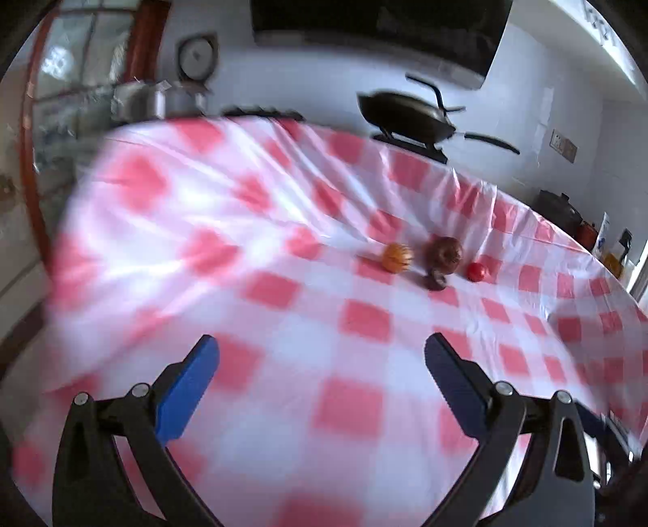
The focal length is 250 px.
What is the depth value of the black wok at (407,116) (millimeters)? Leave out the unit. 521
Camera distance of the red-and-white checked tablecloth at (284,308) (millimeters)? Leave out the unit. 265
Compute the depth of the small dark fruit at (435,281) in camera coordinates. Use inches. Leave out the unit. 13.4
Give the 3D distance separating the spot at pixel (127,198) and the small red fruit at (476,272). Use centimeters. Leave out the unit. 51.2
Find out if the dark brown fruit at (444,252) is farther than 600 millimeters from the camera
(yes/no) no
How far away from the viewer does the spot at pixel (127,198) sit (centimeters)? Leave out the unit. 16.5
